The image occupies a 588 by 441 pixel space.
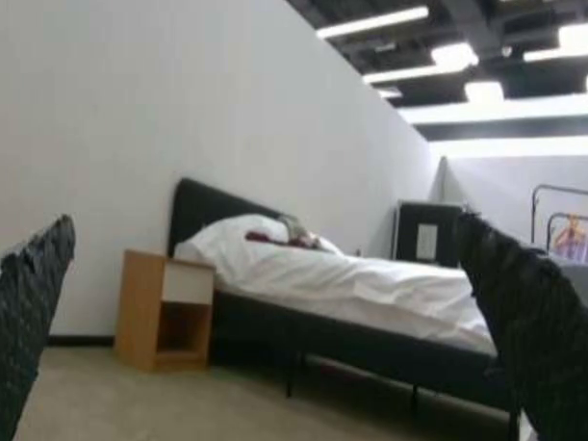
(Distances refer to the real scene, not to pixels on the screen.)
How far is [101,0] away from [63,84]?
412mm

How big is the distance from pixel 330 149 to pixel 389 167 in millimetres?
1086

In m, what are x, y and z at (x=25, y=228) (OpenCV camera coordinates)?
(-1.267, 0.027, 2.057)

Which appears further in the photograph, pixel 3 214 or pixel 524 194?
pixel 524 194

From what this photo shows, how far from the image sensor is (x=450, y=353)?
1.834 meters

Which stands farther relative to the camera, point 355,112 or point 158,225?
point 355,112

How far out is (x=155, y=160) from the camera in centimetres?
268.0

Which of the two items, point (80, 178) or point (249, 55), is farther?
point (249, 55)

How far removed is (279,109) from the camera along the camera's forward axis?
140.96 inches

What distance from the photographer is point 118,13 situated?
244.5 centimetres

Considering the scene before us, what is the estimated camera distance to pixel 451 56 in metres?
6.859

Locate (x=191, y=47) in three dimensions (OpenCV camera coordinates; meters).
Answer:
(-0.645, -0.806, 2.865)

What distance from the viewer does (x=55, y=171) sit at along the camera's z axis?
218.7 cm

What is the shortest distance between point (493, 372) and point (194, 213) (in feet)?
5.961

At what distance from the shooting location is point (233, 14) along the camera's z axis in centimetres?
315.6

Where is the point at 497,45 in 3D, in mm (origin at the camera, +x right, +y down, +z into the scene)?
(2543, -1669, 6411)

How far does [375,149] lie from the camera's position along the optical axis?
476.3cm

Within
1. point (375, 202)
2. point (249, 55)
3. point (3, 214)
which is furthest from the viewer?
point (375, 202)

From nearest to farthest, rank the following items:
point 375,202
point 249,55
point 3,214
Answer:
point 3,214 < point 249,55 < point 375,202

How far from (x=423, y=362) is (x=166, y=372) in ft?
3.878

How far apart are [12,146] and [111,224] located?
0.596m

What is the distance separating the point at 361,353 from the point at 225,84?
170.7cm

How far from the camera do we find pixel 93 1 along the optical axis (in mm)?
2325
